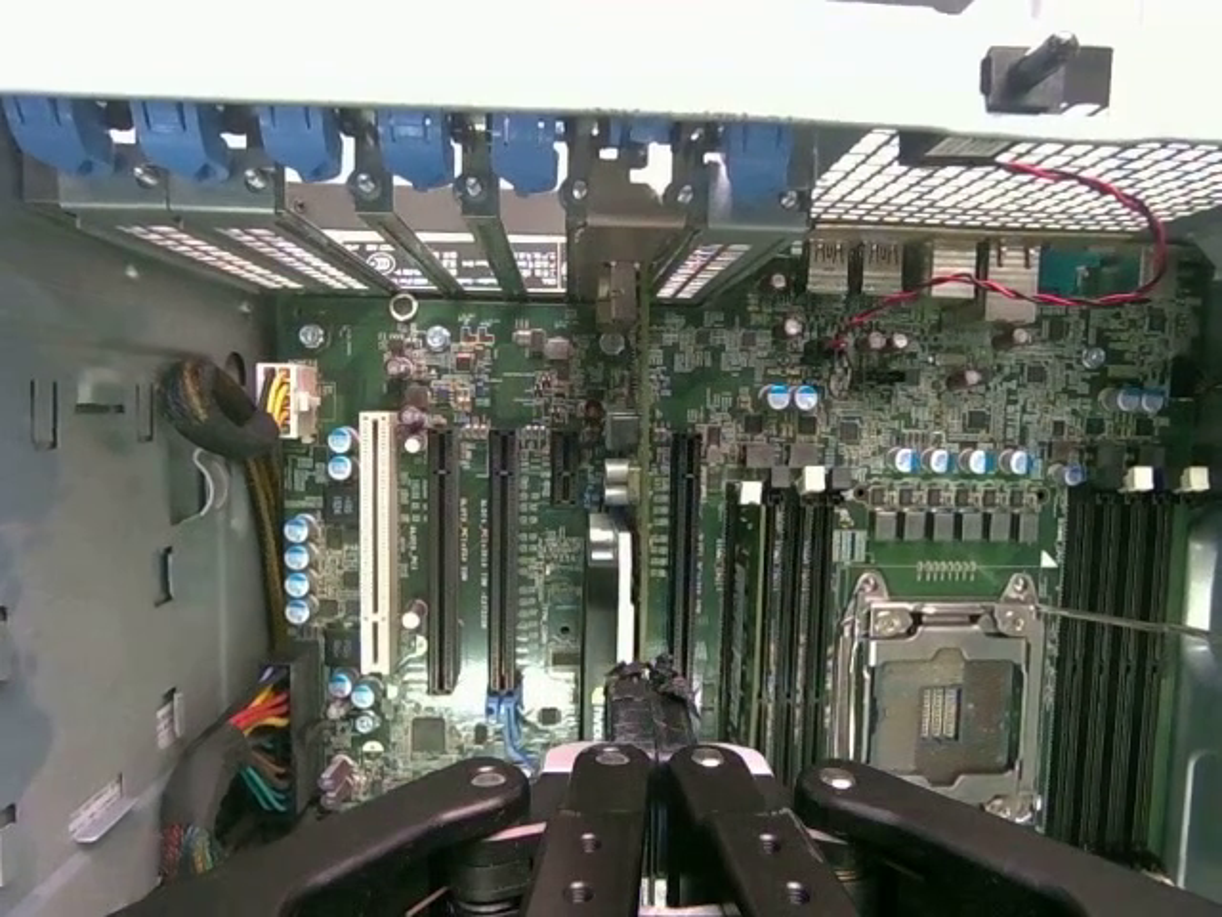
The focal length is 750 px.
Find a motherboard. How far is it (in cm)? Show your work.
Position in the image: (837, 520)
Edge pixels: (288, 534), (1072, 538)
Size in pixels = √((1072 - 288)² + (538 - 534)²) = 784 px
Physical size ≈ 27.3 cm
Distance = focal length · physical size / size in pixels = 750 · 27.3 / 784 = 26.1 cm
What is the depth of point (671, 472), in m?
0.26
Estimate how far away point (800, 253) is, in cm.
23.4
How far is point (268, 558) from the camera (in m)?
0.25
